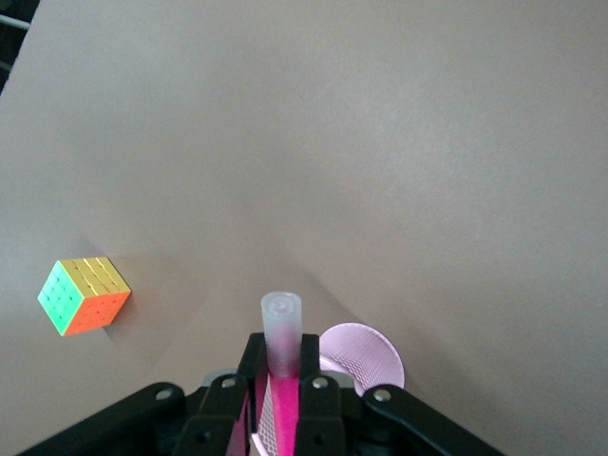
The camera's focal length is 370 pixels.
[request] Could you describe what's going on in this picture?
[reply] A black gripper reaches in from the bottom edge over a plain greyish surface, with a bright pink object with a translucent, frosted end between its parts. Pale pink, mesh-textured pads show beside it, and a colourful cube sits off to the left. A dark area peeks in at the top left corner.
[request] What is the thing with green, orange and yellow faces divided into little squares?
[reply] A puzzle cube
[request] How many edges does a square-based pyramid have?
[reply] A square-based pyramid has eight edges.
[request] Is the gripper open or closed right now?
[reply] It looks closed around the pink object.
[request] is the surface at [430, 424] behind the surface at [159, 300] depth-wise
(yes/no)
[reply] No.
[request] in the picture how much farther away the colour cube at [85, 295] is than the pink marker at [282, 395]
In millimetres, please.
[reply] 222 millimeters.
